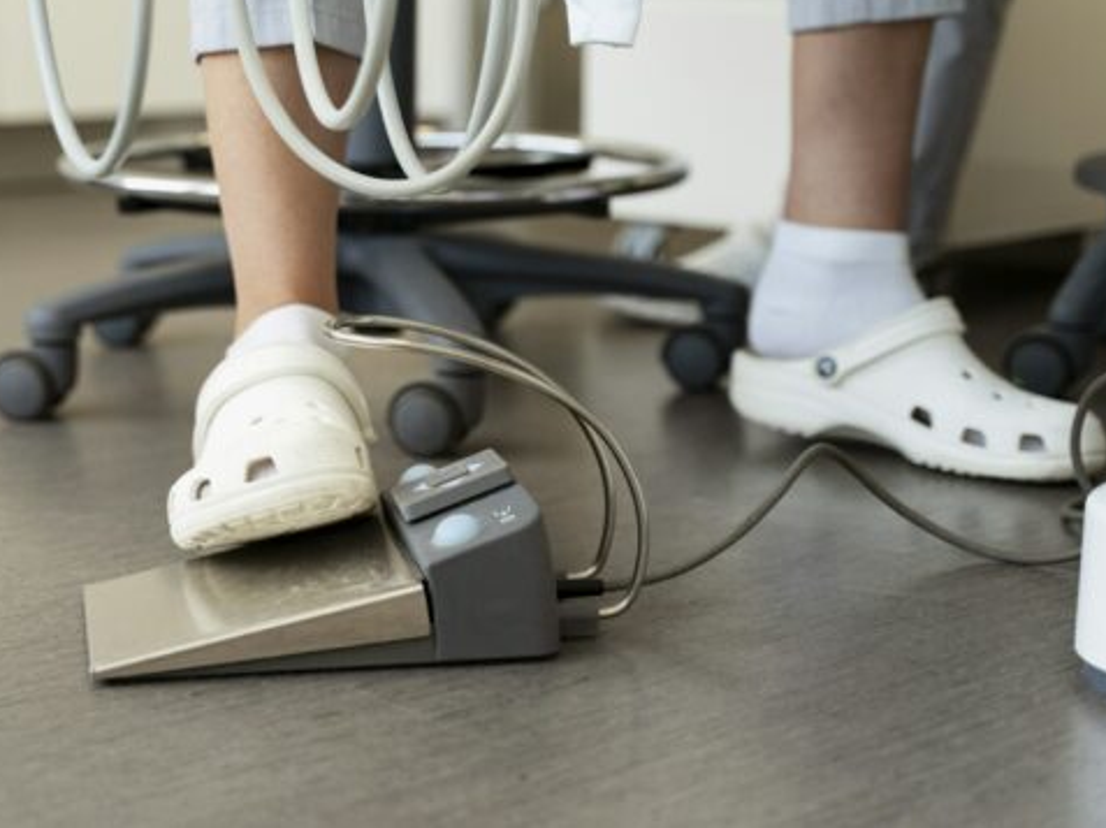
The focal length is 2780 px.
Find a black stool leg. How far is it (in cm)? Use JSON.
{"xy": [604, 277], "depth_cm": 205.7}
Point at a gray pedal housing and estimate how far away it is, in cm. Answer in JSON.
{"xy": [348, 590], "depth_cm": 143.2}
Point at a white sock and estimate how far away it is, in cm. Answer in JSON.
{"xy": [828, 288], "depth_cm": 180.4}
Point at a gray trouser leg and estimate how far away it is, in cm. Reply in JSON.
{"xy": [956, 100], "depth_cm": 217.7}
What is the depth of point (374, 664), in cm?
142.9
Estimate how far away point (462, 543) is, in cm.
142.4
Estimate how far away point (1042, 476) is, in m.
1.717
